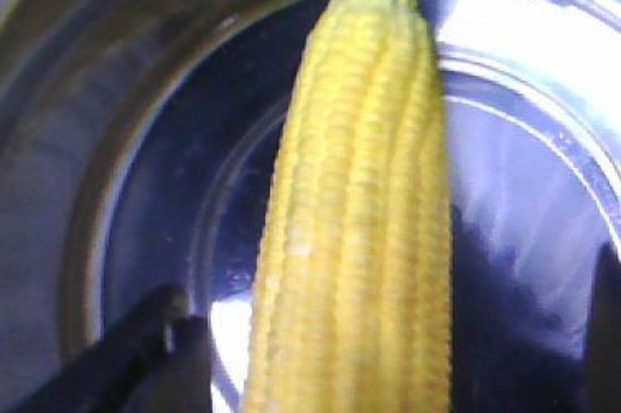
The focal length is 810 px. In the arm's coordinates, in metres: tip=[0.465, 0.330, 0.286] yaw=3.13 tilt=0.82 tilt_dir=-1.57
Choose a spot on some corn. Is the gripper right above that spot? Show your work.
Corn: at (348, 301)
Where the gripper would land: (401, 383)
Error right in the picture: about -0.010 m
Error up in the picture: about 0.015 m
Picture right, in the arm's axes = (cos(yaw), sin(yaw)) = (cos(3.13), sin(3.13)) = (-1.000, 0.012)
Picture up, in the arm's axes = (-sin(yaw), cos(yaw)) = (-0.012, -1.000)
Move = error right * picture right + error up * picture up = -0.010 * (-1.000, 0.012) + 0.015 * (-0.012, -1.000) = (0.010, -0.015) m
New position = tip + move = (0.465, 0.330) + (0.010, -0.015) = (0.475, 0.315) m
Distance to move = sqrt(0.010^2 + (-0.015)^2) = 0.018 m
Lined up (within 0.02 m)? 0.018 < 0.02, so yes
